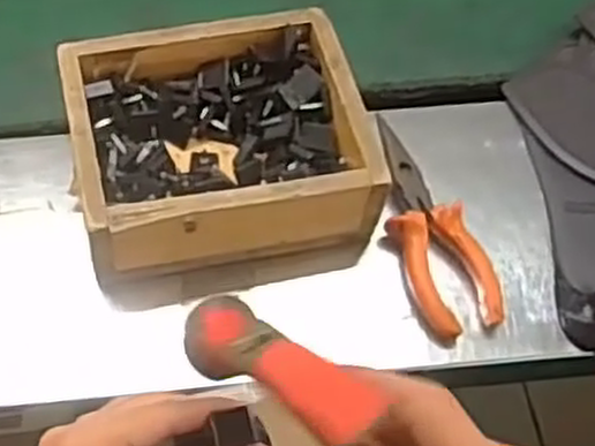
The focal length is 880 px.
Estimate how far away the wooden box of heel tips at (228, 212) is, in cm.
55.9
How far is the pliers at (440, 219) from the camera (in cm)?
55.9
